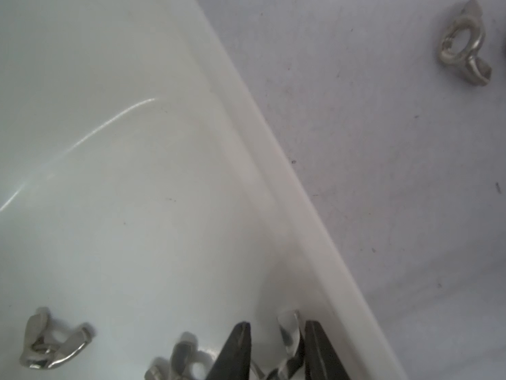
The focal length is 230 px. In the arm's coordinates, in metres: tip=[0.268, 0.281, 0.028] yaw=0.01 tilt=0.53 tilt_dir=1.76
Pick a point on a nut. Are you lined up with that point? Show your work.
Nut: pixel (278, 378)
Going straight down, the gripper lands at: (284, 320)
Offset right in the picture ≈ -0.002 m
Offset up in the picture ≈ -0.019 m
Picture right, in the arm's axes = (cos(yaw), sin(yaw)) = (cos(0.01), sin(0.01)) = (1.000, 0.010)
Picture up, in the arm's axes = (-sin(yaw), cos(yaw)) = (-0.010, 1.000)
Move = offset right · picture right + offset up · picture up = -0.002 · (1.000, 0.010) + (-0.019) · (-0.010, 1.000) = (-0.002, -0.019) m
Target = tip + move = (0.268, 0.281) + (-0.002, -0.019) = (0.266, 0.262) m
Distance to move = √((-0.002)² + (-0.019)²) = 0.019 m
Lined up (within 0.02 m)? 0.019 < 0.02, so yes
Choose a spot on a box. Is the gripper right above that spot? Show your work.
Box: pixel (101, 229)
Going straight down, the gripper lands at: (284, 320)
Offset right in the picture ≈ -0.093 m
Offset up in the picture ≈ 0.039 m
Picture right, in the arm's axes = (cos(yaw), sin(yaw)) = (cos(0.01), sin(0.01)) = (1.000, 0.010)
Picture up, in the arm's axes = (-sin(yaw), cos(yaw)) = (-0.010, 1.000)
Move = offset right · picture right + offset up · picture up = -0.093 · (1.000, 0.010) + 0.039 · (-0.010, 1.000) = (-0.093, 0.038) m
Target = tip + move = (0.268, 0.281) + (-0.093, 0.038) = (0.175, 0.319) m
Distance to move = √((-0.093)² + 0.038²) = 0.100 m
Lined up (within 0.02 m)? 0.100 ≥ 0.02, so no
